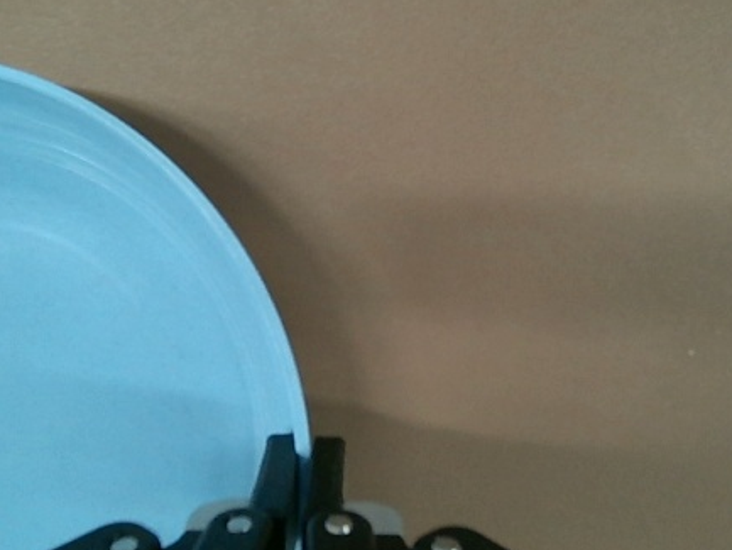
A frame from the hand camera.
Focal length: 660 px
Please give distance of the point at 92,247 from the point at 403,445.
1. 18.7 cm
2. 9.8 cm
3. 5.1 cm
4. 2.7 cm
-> 2
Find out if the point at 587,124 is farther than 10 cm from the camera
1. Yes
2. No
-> 1
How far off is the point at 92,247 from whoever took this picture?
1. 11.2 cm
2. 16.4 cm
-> 2
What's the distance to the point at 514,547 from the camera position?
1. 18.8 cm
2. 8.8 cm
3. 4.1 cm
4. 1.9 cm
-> 1
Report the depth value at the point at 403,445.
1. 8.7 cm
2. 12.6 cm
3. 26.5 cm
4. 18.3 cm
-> 4
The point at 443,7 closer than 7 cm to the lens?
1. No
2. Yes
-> 1
